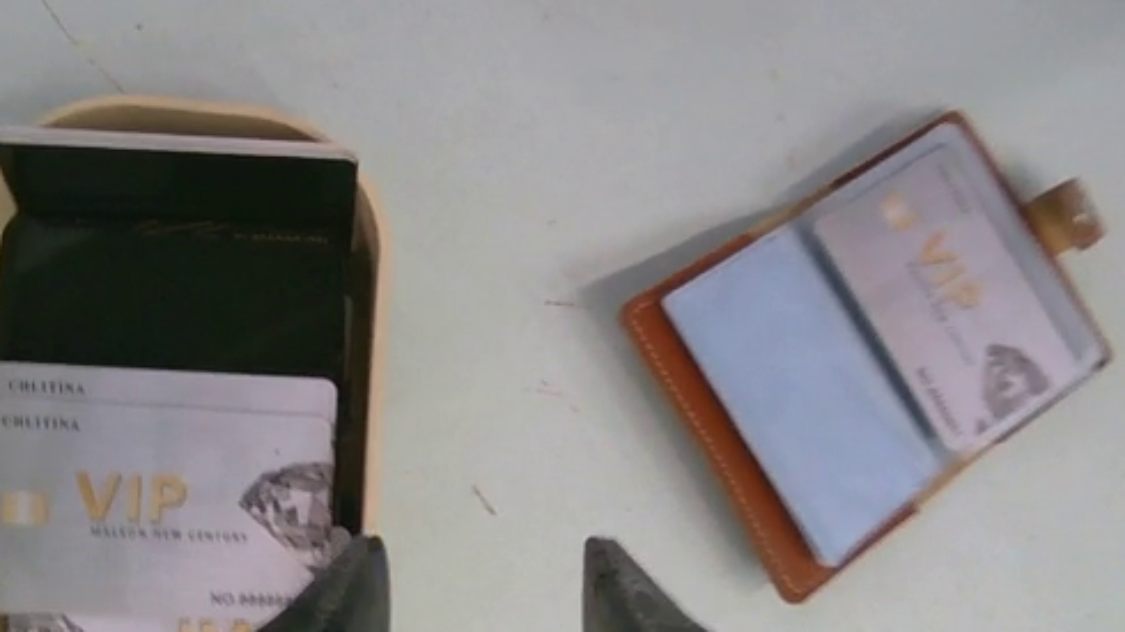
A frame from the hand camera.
1. Which lateral direction should the white VIP card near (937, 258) be displaced in so that it is horizontally centred in the frame, the camera remaining stationary?
Left.
2. Relative to the card holder near (1059, 217), how far left/right, up/down and forward/back is the white VIP card near (937, 258), using the camera's directions? Round it.
Left by 2 inches; down by 1 inch; back by 0 inches.
